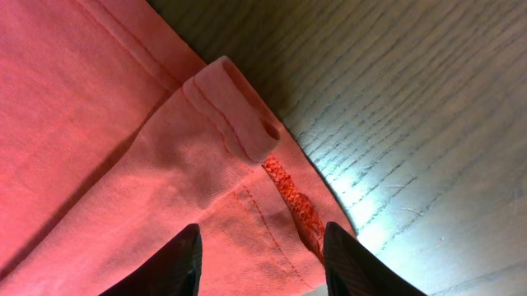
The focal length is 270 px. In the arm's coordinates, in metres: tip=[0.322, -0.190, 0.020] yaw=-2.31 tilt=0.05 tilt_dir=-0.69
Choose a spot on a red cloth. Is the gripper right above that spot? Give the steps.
Red cloth: at (125, 168)
Going straight down, the gripper lands at: (261, 196)
Gap right in the picture ≈ -0.059 m
Gap up in the picture ≈ 0.016 m
Picture right, in the arm's axes = (cos(yaw), sin(yaw)) = (cos(-2.31), sin(-2.31)) = (-0.674, -0.739)
Picture up, in the arm's axes = (-sin(yaw), cos(yaw)) = (0.739, -0.674)
Move = gap right * picture right + gap up * picture up = -0.059 * (-0.674, -0.739) + 0.016 * (0.739, -0.674) = (0.052, 0.033) m
New position = tip + move = (0.322, -0.190) + (0.052, 0.033) = (0.374, -0.157) m
Length of the move = sqrt(0.052^2 + 0.033^2) = 0.062 m
Lined up (within 0.02 m)? 0.062 >= 0.02, so no
